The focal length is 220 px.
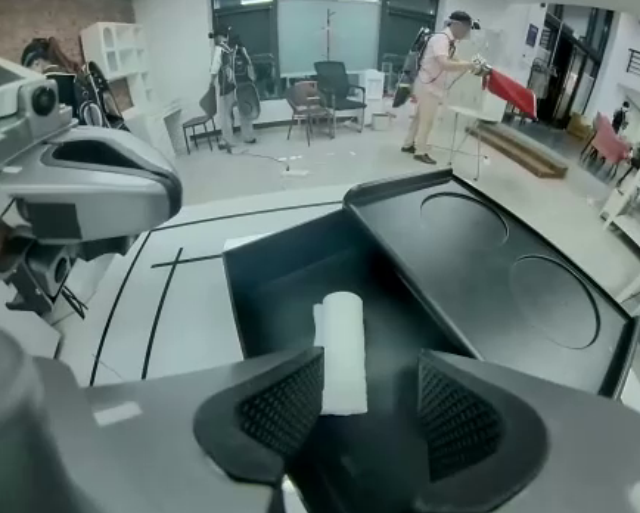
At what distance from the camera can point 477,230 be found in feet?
0.502

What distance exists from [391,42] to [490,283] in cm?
451.2

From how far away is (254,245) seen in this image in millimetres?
186

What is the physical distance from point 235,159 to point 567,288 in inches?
125.82

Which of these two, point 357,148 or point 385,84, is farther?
point 385,84

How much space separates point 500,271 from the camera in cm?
12.3

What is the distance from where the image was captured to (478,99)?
2543mm

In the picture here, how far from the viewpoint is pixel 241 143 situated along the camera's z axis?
3115 millimetres

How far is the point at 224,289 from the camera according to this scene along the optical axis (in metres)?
0.231

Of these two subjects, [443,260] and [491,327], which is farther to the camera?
[443,260]

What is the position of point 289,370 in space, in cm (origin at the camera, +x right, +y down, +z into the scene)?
(-1.3, 4.3, 8.1)

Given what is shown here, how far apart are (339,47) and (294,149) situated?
2060mm

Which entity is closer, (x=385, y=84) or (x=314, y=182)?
(x=314, y=182)

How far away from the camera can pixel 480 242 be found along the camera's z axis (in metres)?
0.144

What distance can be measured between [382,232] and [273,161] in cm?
271.4

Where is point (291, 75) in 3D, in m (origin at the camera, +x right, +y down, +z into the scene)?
(-0.611, -2.919, 3.079)

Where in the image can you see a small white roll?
(341, 353)

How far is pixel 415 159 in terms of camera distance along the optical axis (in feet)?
7.511

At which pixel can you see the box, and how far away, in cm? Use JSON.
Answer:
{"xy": [266, 283], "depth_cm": 21.5}
